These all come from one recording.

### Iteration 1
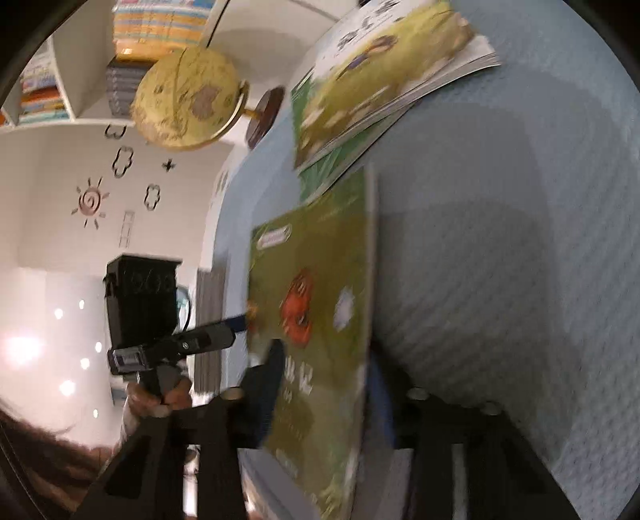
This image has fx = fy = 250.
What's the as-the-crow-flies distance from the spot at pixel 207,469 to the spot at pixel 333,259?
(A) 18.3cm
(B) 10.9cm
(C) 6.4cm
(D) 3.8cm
B
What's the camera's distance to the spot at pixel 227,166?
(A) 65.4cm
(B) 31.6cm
A

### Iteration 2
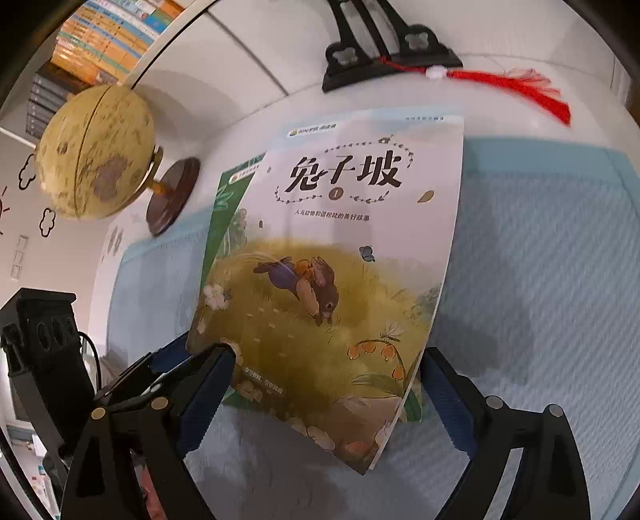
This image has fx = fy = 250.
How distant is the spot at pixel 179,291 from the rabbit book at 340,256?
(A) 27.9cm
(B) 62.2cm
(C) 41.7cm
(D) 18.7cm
D
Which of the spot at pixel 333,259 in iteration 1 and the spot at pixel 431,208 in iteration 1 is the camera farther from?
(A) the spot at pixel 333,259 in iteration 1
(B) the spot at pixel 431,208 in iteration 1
A

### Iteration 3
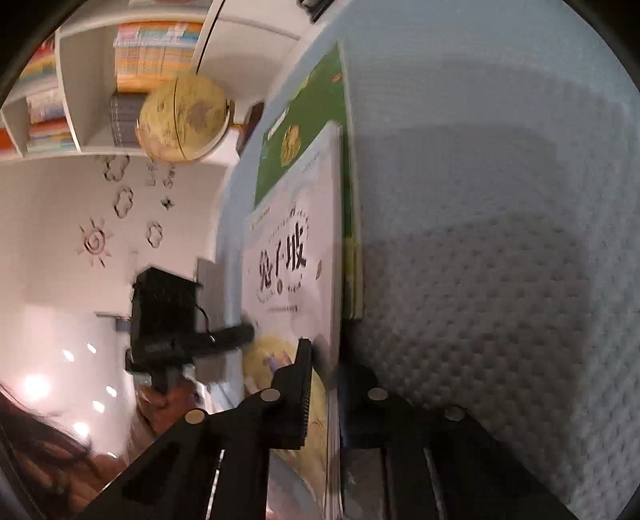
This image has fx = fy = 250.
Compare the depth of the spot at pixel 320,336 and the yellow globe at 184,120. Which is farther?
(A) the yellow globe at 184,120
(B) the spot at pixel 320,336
A
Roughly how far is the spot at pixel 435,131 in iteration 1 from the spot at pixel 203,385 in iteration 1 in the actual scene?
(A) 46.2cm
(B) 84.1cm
A
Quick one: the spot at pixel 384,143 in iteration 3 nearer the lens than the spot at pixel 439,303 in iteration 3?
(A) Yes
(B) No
B
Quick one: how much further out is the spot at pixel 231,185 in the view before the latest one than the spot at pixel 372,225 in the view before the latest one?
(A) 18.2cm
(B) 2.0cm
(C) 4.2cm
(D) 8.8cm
D
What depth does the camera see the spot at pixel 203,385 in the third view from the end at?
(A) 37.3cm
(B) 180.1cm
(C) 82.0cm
A
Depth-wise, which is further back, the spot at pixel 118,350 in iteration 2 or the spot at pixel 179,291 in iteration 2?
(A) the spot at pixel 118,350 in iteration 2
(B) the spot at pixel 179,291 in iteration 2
A
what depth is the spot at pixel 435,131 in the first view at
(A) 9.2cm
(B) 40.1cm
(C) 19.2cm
A
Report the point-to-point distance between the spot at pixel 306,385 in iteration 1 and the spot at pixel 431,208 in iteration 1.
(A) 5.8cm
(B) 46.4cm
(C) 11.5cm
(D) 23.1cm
C
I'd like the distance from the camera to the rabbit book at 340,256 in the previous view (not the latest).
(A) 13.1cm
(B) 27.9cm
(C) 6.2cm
A
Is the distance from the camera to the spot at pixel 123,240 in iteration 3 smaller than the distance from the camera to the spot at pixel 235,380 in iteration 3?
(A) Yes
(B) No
B
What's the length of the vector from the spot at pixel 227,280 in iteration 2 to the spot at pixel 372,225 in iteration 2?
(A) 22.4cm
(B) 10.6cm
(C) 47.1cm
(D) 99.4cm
B
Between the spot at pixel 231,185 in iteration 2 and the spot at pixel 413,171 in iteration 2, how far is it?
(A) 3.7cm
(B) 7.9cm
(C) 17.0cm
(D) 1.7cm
C
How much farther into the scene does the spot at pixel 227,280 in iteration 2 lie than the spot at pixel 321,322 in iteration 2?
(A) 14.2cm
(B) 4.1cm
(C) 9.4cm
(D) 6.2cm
B
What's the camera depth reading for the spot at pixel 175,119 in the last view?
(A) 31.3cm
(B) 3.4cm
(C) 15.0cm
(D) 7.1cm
A
